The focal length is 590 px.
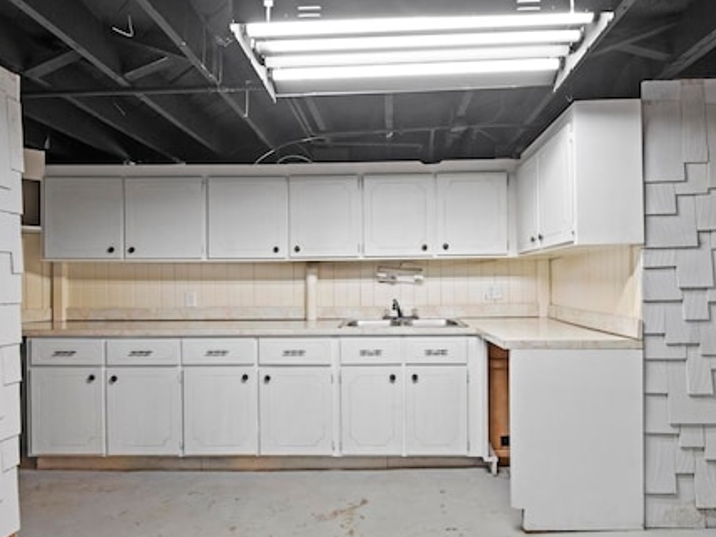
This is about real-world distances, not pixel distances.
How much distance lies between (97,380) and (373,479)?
6.14 feet

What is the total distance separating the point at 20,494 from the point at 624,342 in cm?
344

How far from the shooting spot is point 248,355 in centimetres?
375

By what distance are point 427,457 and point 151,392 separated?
5.99 feet

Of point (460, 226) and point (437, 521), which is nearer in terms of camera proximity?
point (437, 521)

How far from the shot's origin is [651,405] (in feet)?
9.12

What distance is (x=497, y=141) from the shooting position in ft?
13.9

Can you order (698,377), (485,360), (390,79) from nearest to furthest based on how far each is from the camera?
1. (390,79)
2. (698,377)
3. (485,360)

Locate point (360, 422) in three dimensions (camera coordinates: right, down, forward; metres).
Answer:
(0.02, 0.98, 3.70)

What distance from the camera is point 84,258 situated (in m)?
4.12

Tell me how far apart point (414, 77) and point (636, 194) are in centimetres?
126

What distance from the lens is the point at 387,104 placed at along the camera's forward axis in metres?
3.51

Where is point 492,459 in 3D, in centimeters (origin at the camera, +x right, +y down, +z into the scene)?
(84, 118, 359)

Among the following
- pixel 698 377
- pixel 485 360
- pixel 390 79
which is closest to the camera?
pixel 390 79

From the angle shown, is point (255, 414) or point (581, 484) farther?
point (255, 414)

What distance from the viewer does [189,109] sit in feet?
12.2

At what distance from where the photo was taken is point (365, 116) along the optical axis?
158 inches

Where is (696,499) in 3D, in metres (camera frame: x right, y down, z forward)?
(1.62, 1.11, 2.76)

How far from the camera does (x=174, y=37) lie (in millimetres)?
2382

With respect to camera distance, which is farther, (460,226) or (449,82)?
(460,226)

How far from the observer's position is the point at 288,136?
4331 millimetres

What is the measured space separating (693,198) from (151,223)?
3337 mm

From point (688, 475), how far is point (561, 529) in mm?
666
